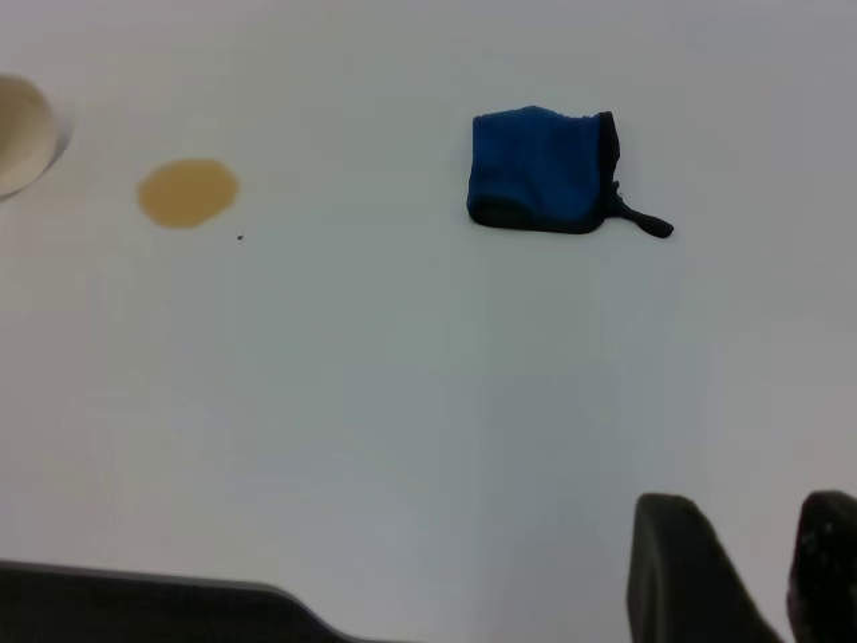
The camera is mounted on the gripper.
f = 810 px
**Question:** What would you say the width of the tea stain at x=185, y=193 is in millimeters?
**Answer:** 69

